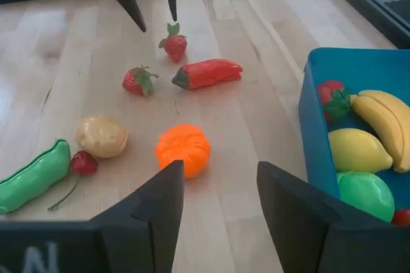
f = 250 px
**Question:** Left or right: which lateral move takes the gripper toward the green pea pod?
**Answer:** left

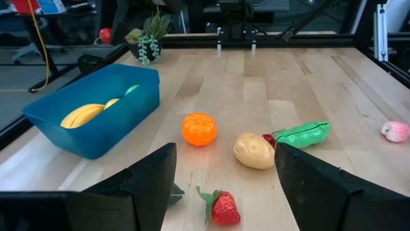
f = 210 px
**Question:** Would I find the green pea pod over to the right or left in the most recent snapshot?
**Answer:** right

